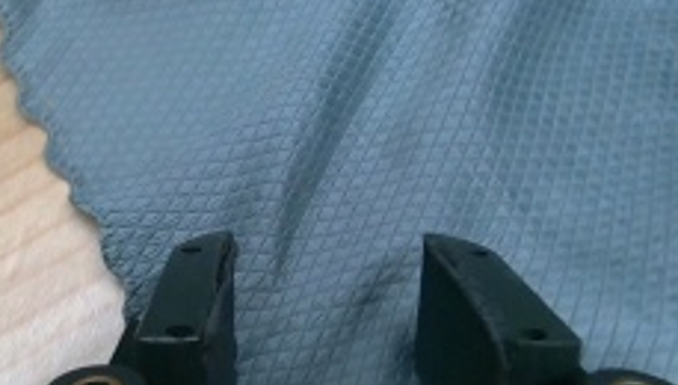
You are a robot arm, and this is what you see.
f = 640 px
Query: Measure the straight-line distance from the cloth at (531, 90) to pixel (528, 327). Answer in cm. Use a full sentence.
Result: Between the cloth at (531, 90) and pixel (528, 327), the distance is 7.3 centimeters.
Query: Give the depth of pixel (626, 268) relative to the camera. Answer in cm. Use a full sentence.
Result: In camera coordinates, pixel (626, 268) has a depth of 11.5 centimeters.
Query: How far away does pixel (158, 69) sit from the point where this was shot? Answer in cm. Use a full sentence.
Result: Looking through the camera, pixel (158, 69) is about 13.0 centimeters away.
